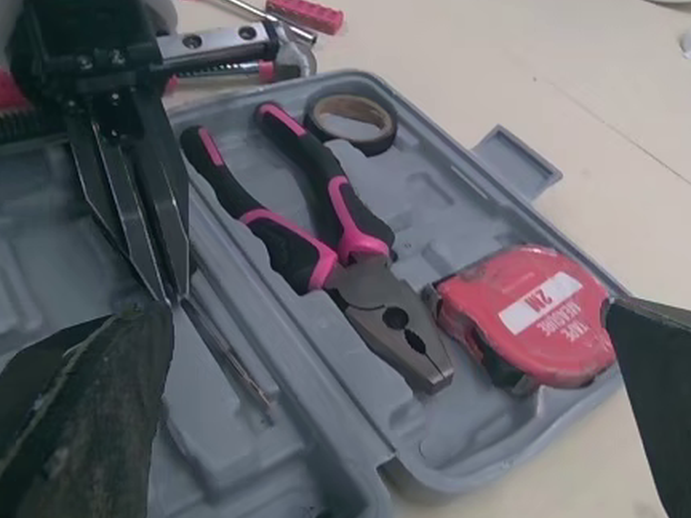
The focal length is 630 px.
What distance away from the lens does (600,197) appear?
1.062ft

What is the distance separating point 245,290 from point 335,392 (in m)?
0.047

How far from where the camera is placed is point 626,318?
0.311 ft

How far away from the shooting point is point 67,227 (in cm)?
22.9

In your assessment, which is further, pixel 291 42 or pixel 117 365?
pixel 291 42

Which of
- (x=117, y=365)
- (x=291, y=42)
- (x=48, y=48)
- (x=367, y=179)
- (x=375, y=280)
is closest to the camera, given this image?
(x=117, y=365)

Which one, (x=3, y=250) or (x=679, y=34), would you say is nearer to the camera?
(x=3, y=250)

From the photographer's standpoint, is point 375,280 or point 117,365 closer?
point 117,365

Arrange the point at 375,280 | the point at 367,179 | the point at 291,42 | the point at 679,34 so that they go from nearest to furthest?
1. the point at 375,280
2. the point at 367,179
3. the point at 291,42
4. the point at 679,34

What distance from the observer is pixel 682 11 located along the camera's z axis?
548 mm

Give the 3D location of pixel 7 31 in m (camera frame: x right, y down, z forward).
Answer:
(-0.111, -0.075, 0.201)

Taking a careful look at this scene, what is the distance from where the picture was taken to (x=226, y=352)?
7.85 inches

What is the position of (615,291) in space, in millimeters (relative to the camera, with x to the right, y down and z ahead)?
(105, 13, 240)

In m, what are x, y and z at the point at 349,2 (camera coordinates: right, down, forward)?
(0.003, -0.181, 0.432)

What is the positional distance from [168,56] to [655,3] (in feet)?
1.608

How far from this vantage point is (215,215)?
0.236 metres

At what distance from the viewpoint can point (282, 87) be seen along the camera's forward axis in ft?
0.976

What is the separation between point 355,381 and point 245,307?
4.4 cm

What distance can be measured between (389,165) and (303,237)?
7.7 centimetres

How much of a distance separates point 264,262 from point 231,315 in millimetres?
26

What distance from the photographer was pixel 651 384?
3.39 inches

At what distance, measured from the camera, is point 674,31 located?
51.0 centimetres

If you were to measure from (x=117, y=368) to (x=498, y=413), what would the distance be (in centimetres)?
15.7
